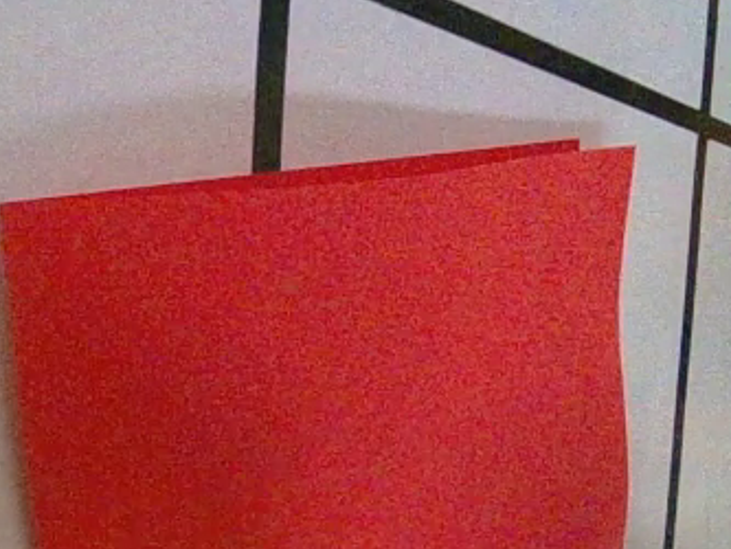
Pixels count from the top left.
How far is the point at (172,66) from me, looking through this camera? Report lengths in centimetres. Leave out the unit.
8.4
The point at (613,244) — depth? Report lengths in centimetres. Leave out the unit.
13.9
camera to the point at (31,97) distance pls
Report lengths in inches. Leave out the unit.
2.9
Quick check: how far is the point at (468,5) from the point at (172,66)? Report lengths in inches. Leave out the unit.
1.9
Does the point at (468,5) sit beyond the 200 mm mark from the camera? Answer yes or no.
No.
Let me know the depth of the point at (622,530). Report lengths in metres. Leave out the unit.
0.145
